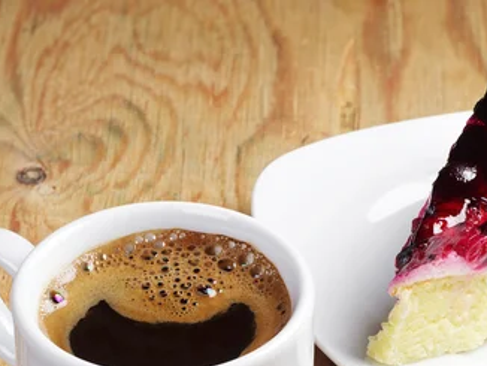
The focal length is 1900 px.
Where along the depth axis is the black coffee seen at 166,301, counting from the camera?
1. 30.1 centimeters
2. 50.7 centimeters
2
